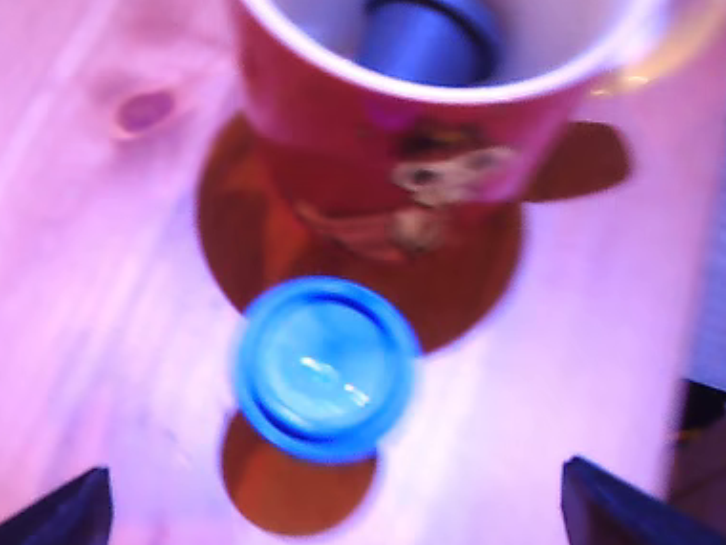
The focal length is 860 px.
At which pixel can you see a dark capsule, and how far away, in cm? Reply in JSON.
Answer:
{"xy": [432, 21], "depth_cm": 20.0}

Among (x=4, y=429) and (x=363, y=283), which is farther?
(x=363, y=283)

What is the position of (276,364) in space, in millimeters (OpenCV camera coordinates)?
(-16, 17, 154)

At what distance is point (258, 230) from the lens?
21.5 centimetres

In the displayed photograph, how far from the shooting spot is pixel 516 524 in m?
0.194

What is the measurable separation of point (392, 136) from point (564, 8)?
6.8 centimetres

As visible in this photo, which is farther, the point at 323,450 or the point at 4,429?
the point at 4,429

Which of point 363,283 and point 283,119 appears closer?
point 283,119

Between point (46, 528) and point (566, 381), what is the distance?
138 mm

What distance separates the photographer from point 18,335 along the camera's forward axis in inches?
7.73

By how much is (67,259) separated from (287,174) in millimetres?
59

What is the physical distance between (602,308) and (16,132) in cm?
15.5

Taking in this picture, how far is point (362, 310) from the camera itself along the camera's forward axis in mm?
165

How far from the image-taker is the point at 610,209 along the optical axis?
0.755 ft

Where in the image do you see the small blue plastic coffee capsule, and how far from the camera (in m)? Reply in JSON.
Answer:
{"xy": [323, 366], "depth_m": 0.156}

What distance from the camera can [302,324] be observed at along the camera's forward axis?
0.159 m

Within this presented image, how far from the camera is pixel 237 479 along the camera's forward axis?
0.190m

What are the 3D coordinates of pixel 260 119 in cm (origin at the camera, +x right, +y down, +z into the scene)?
(-2.2, -3.3, 18.4)

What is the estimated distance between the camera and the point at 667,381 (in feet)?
0.698
